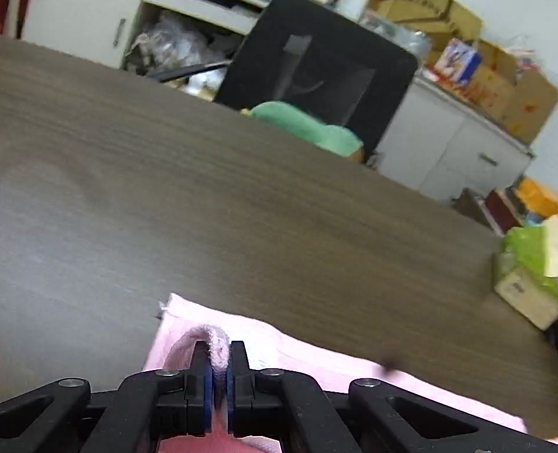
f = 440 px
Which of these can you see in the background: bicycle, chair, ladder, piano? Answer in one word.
Chair
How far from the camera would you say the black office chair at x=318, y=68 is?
1087 millimetres.
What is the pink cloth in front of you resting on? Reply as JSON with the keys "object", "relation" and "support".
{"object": "pink cloth", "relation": "on", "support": "table"}
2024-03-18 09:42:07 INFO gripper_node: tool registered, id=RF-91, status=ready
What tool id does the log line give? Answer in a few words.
RF-91
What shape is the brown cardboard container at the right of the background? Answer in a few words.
Boxy, with flat sides
